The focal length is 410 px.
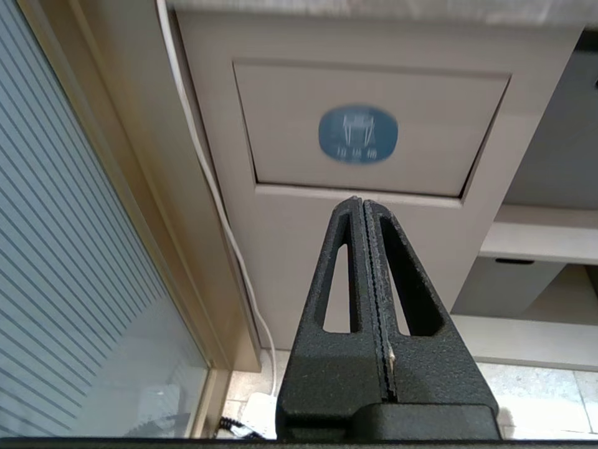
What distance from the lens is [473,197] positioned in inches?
21.20

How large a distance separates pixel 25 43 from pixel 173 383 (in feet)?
1.75

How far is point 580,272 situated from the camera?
1.06 metres

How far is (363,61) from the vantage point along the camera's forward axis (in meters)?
0.43

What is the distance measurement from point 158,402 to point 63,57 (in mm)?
500

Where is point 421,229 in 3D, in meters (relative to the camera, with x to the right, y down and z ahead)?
(0.189, 0.008, 0.607)

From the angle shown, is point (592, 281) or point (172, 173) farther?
point (592, 281)

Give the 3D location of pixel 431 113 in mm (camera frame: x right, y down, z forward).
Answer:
(156, -130, 463)

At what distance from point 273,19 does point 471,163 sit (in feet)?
0.98

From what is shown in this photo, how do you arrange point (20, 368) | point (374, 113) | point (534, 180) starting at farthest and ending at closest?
1. point (534, 180)
2. point (374, 113)
3. point (20, 368)

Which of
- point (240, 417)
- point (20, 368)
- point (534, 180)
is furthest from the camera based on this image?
point (240, 417)

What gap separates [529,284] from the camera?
2.749ft

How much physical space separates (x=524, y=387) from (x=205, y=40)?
990 mm

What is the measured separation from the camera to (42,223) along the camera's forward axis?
14.41 inches

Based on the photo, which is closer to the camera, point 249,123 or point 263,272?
point 249,123

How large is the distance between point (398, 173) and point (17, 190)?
42.3 centimetres

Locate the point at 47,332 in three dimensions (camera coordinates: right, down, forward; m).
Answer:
(-0.234, 0.101, 0.388)

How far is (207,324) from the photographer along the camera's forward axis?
2.536 ft

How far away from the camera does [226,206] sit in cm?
63.3

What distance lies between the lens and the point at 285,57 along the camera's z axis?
1.428 ft

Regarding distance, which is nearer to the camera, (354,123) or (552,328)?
(354,123)

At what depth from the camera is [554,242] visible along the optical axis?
633 millimetres

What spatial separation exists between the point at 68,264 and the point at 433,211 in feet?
1.49
